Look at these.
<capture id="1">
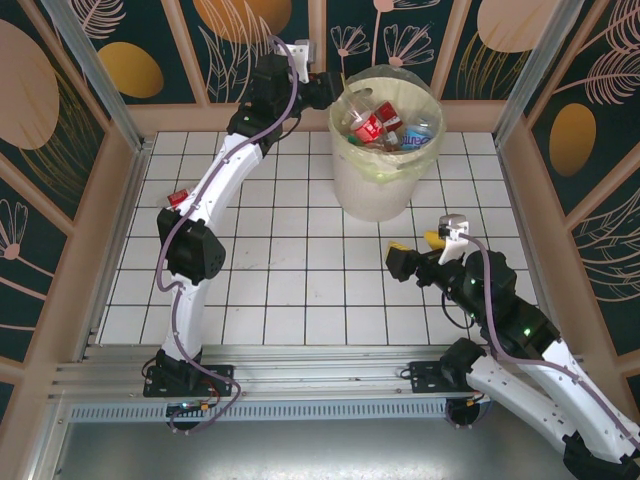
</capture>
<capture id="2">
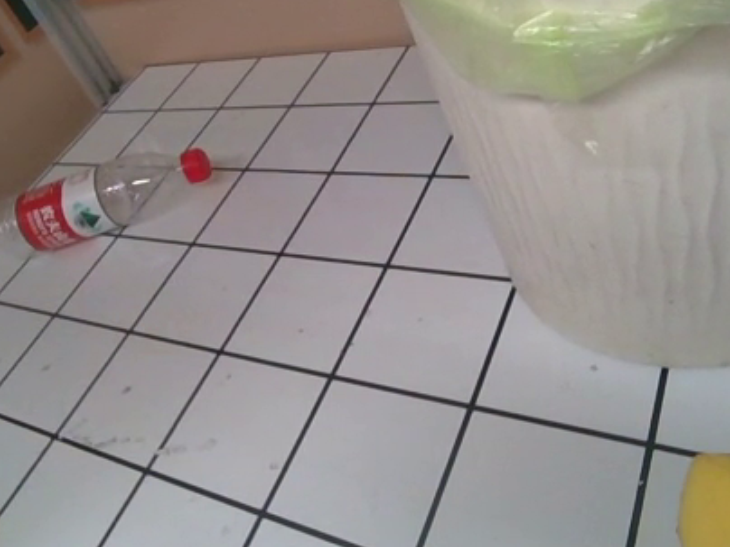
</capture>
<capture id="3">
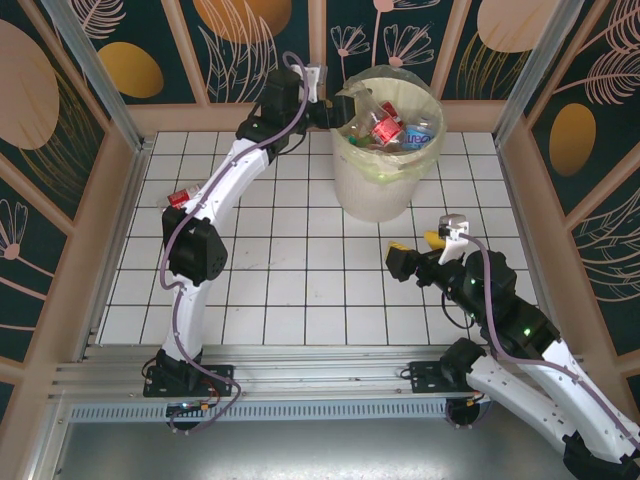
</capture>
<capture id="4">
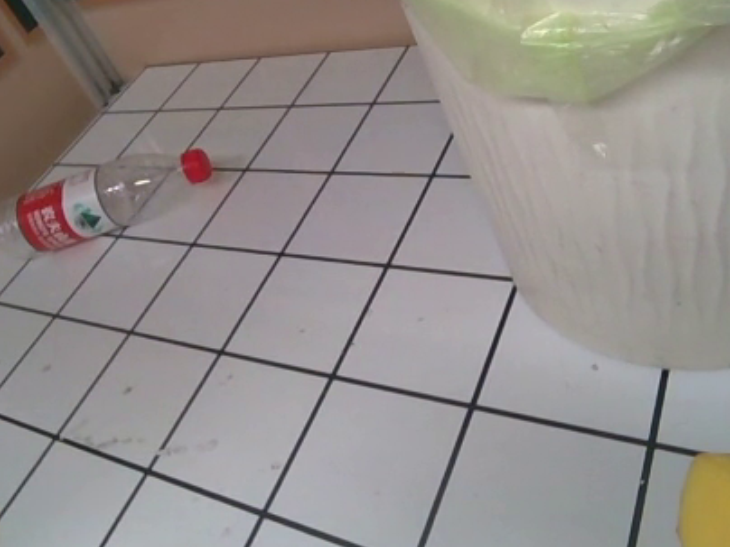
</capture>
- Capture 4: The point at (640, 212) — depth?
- around 326 mm
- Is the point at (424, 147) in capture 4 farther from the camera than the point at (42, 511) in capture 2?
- yep
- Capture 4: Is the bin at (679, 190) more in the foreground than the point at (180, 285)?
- yep
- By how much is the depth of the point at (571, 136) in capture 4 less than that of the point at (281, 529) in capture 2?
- 123 mm
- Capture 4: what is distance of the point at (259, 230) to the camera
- around 620 mm
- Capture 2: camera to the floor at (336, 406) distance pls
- around 469 mm
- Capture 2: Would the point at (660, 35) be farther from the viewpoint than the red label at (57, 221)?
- nope
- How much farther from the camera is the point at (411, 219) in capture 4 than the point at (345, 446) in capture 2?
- 119 mm
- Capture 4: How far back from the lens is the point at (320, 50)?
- around 806 mm
